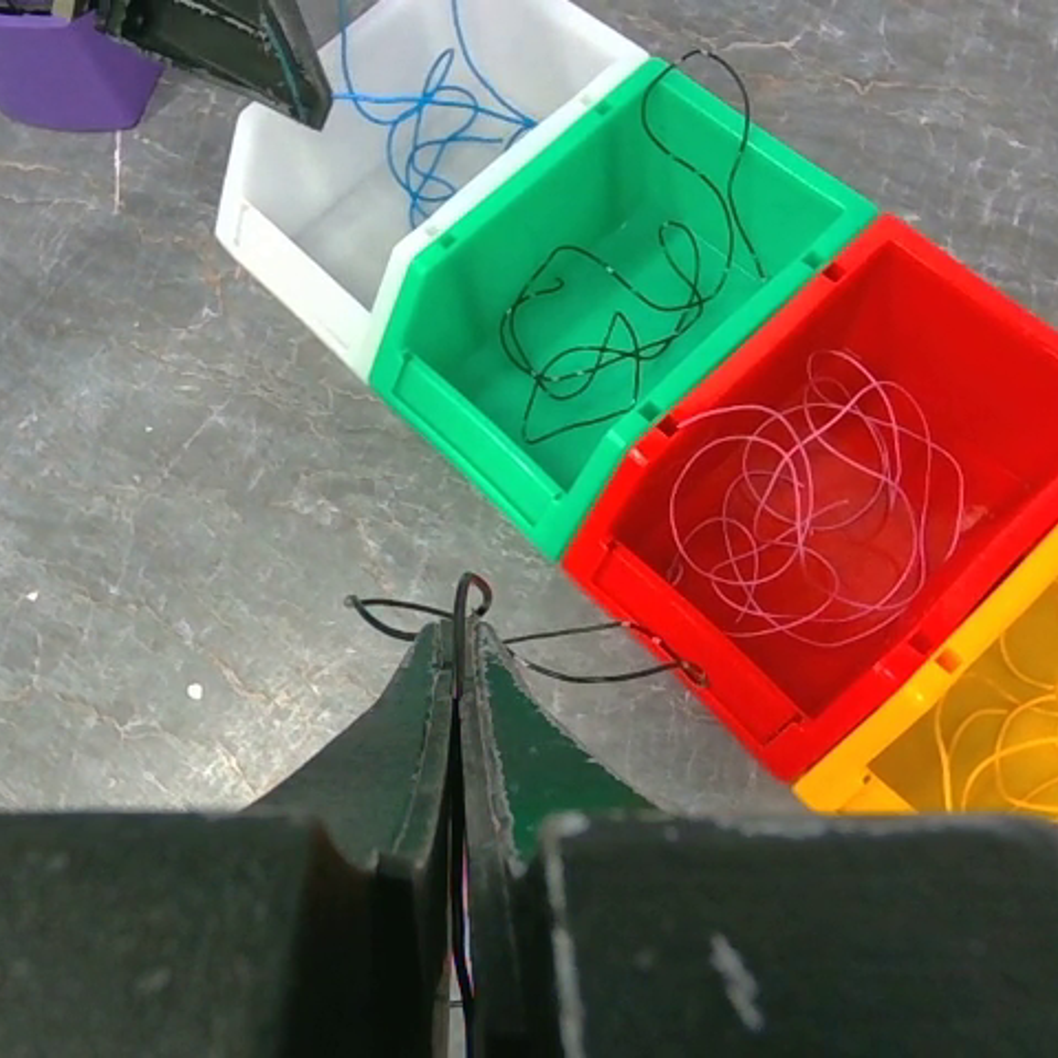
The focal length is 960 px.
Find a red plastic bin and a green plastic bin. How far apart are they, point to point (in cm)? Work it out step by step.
Red plastic bin: at (1032, 408), depth ≈ 35.2 cm
Green plastic bin: at (598, 188), depth ≈ 42.5 cm
Gap across the image ≈ 18.6 cm
Depth gap = 42.5 - 35.2 = 7.3 cm
Distance = √(gap across the image² + depth gap²) = √(18.6² + 7.3²) = 20.0 cm
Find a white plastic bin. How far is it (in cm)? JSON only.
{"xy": [552, 49], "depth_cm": 44.0}
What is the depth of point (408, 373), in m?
0.409
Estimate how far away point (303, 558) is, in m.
0.437
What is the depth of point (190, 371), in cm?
48.1
